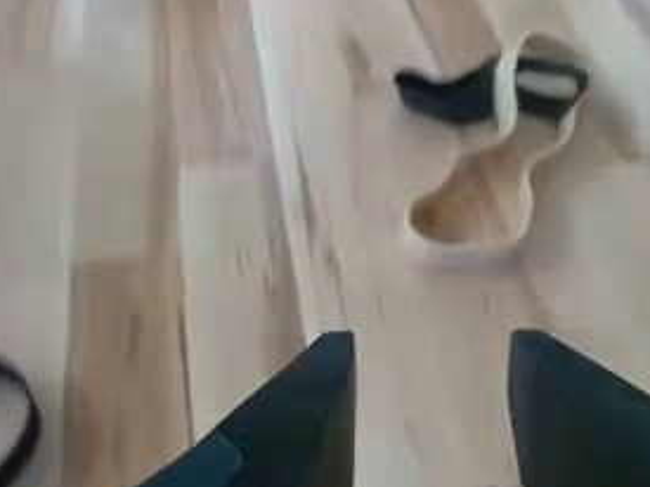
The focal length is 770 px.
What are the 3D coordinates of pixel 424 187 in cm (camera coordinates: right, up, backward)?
(4.6, 2.5, -34.5)

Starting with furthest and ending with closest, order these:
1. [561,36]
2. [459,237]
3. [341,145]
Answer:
[561,36] → [341,145] → [459,237]

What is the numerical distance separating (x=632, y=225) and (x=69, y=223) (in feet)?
0.80

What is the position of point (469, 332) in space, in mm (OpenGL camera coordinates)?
(57, -35, -298)

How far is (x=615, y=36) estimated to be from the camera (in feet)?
1.39

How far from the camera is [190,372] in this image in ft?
0.93

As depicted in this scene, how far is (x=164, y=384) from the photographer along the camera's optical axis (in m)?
0.28

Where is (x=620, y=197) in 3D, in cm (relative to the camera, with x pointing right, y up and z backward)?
(13.7, 2.1, -34.5)

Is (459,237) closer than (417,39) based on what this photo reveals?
Yes

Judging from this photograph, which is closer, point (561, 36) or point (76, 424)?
point (76, 424)

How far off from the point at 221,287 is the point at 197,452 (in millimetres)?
240

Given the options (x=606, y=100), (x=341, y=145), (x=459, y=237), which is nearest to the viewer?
(x=459, y=237)

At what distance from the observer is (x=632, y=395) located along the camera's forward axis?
0.269 feet

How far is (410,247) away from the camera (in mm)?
320

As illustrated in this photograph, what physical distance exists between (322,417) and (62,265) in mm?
256

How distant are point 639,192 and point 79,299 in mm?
250

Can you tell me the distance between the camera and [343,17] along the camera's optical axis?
423mm

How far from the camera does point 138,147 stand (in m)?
0.35

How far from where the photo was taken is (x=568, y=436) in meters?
0.08

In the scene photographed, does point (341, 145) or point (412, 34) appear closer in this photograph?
point (341, 145)

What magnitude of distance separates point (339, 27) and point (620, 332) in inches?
8.73

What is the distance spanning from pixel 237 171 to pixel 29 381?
0.410ft

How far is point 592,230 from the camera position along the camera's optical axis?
13.09 inches
